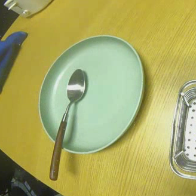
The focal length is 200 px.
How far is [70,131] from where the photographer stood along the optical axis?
343 millimetres

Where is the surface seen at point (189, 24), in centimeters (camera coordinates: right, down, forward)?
(13.3, -15.1, 29.4)

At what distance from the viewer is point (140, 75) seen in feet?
0.934

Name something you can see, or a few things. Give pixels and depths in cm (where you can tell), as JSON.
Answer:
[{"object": "plate", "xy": [107, 83], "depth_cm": 32.7}, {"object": "wire cutlery holder", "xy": [179, 126]}]

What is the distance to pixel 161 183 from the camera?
246 millimetres

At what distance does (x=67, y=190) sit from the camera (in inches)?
13.16

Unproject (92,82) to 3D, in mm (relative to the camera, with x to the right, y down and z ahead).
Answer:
(-11, -30, 345)

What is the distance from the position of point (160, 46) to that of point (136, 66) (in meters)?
0.058

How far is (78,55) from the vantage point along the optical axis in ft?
1.219

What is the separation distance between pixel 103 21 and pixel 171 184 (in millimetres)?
372

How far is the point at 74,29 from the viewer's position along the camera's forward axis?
0.433 metres

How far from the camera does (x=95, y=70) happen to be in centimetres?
34.9

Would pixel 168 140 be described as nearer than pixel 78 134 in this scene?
Yes

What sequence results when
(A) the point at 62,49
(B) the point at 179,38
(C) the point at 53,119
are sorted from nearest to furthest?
(B) the point at 179,38 → (C) the point at 53,119 → (A) the point at 62,49

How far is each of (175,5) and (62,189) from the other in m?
0.439

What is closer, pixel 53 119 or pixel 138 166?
pixel 138 166

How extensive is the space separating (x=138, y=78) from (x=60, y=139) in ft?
0.525

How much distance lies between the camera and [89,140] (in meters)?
0.317
